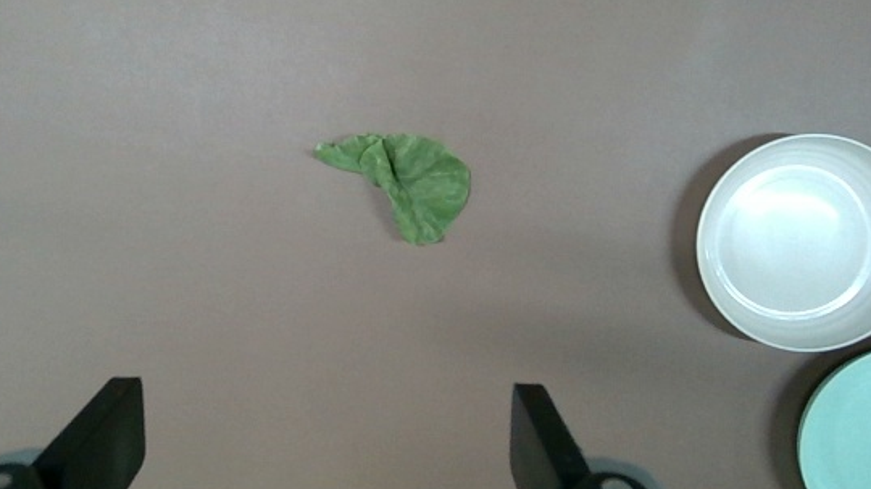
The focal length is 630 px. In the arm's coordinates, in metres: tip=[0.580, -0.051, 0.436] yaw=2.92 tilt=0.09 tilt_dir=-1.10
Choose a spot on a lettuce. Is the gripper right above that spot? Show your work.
Lettuce: at (404, 183)
Spot straight below the gripper: (384, 232)
Gap right in the image ≈ 0.020 m
Gap up in the image ≈ 0.048 m
Image right, in the arm's axes = (cos(yaw), sin(yaw)) = (cos(2.92), sin(2.92)) = (-0.976, 0.220)
Image up, in the arm's axes = (-sin(yaw), cos(yaw)) = (-0.220, -0.976)
Move = gap right · image right + gap up · image up = 0.020 · (-0.976, 0.220) + 0.048 · (-0.220, -0.976) = (-0.030, -0.042) m
Goal = tip + move = (0.580, -0.051) + (-0.030, -0.042) = (0.550, -0.093) m
Length of the move = √((-0.030)² + (-0.042)²) = 0.052 m
Lined up (within 0.02 m)? 0.052 ≥ 0.02, so no
